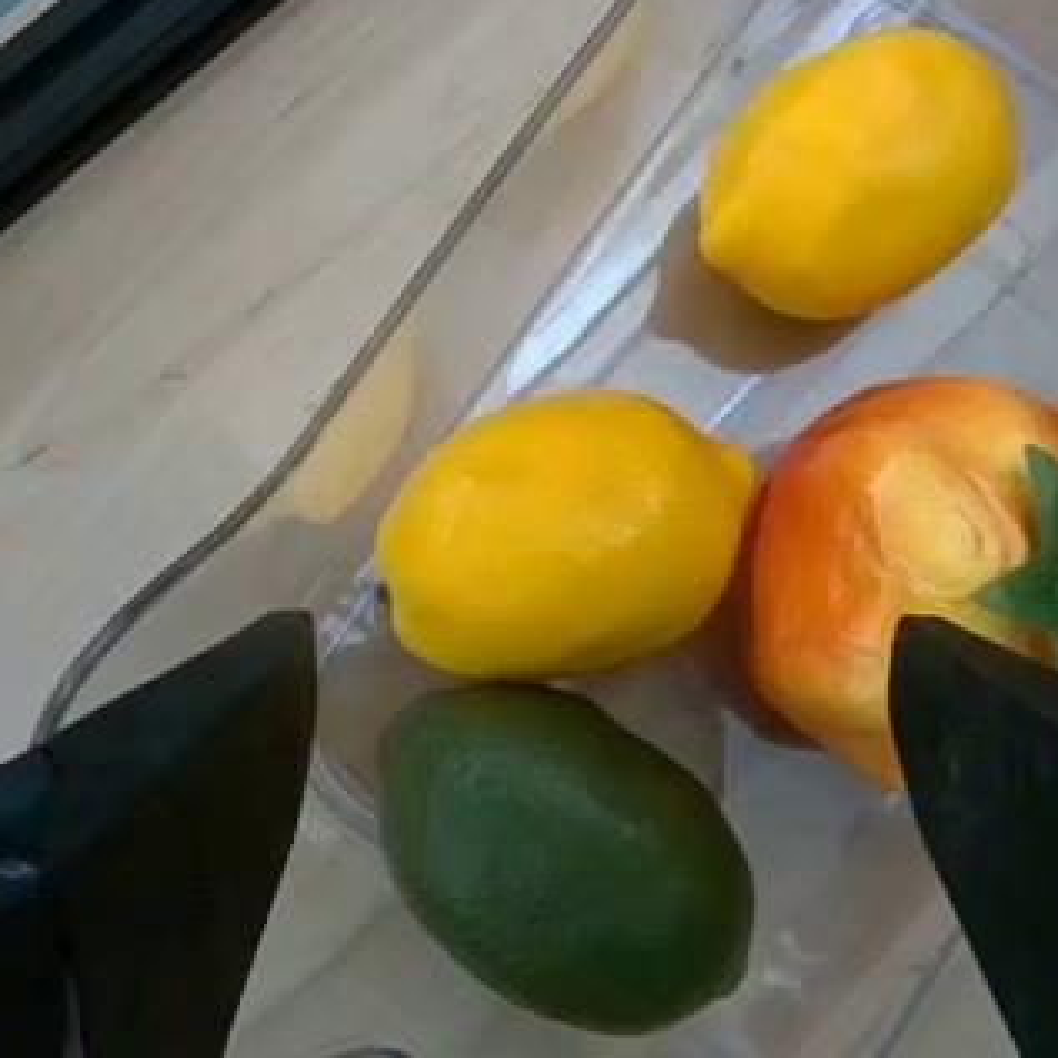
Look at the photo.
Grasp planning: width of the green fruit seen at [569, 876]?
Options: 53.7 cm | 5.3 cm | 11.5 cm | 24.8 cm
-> 5.3 cm
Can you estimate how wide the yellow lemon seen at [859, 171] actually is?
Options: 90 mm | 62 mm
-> 62 mm
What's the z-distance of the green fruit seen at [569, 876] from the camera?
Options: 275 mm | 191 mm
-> 191 mm
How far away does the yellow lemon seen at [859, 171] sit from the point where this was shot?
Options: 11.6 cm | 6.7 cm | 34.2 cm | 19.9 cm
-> 19.9 cm
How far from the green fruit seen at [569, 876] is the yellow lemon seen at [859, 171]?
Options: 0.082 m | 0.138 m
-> 0.138 m
